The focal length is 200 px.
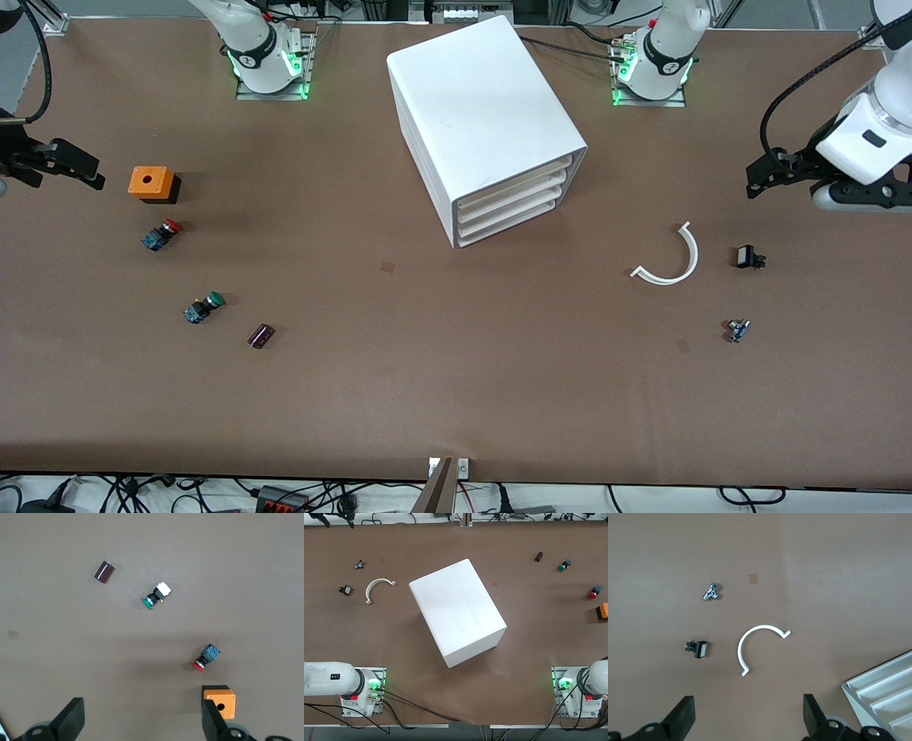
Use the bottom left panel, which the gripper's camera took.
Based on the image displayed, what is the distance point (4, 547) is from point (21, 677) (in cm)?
36.6

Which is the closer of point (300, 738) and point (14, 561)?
point (14, 561)

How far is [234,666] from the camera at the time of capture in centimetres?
57.4

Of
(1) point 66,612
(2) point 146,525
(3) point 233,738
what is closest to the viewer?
(3) point 233,738

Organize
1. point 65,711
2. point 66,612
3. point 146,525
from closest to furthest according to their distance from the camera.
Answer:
point 65,711, point 146,525, point 66,612

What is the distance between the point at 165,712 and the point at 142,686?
108 millimetres

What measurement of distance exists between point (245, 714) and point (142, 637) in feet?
1.27

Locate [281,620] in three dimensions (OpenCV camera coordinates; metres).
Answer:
(0.365, -0.019, 0.553)

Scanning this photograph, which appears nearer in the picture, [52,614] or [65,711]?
[65,711]

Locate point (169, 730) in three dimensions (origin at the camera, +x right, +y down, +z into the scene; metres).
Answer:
(0.054, 0.317, 0.606)

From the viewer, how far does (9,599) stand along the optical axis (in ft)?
1.87

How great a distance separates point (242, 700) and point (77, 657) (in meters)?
0.50

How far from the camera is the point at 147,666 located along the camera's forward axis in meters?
0.58

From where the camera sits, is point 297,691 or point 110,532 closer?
point 110,532

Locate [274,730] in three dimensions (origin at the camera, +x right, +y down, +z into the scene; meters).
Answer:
(0.375, 0.319, 0.595)

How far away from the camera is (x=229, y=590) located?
547mm

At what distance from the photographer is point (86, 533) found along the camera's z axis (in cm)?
54.0

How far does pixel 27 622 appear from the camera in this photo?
576 mm

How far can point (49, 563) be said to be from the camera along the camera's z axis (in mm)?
553

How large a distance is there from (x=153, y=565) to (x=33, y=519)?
0.34 metres

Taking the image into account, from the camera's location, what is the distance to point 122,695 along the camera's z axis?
595mm

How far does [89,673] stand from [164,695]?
0.23 meters

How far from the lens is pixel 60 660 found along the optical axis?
0.59 meters
